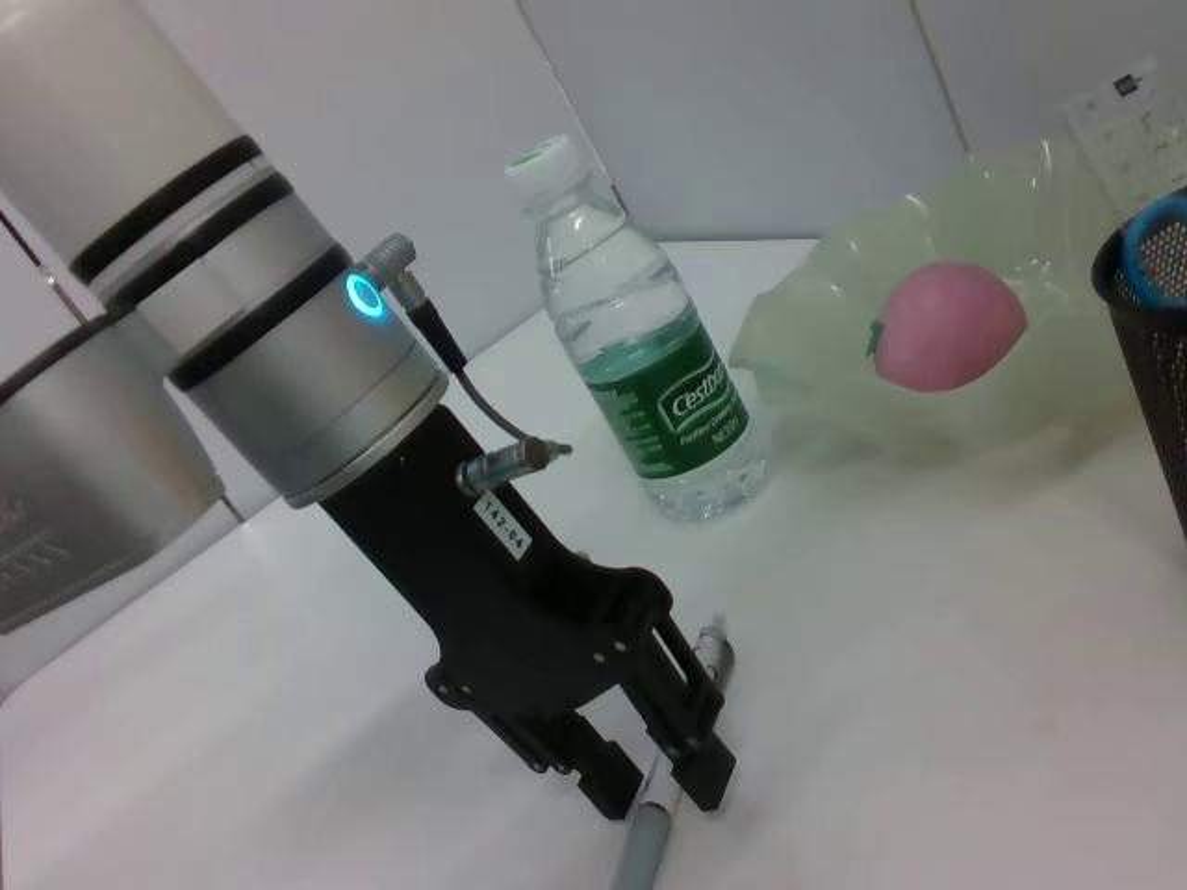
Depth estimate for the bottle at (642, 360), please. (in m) 0.478
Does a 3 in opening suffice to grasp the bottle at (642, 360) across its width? Yes
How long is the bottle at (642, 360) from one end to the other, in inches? 7.1
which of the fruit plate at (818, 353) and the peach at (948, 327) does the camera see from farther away fruit plate
